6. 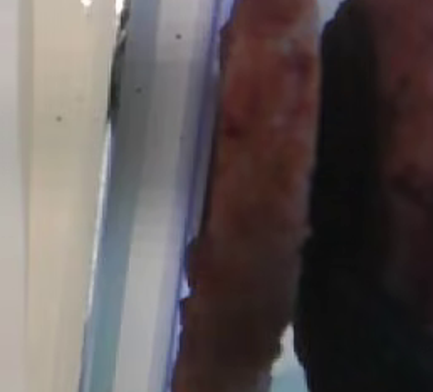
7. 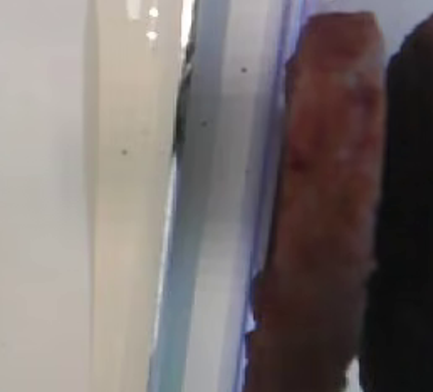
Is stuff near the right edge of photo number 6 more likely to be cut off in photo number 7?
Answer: yes
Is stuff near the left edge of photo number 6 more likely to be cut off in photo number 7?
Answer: no
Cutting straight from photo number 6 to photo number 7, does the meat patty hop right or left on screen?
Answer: right
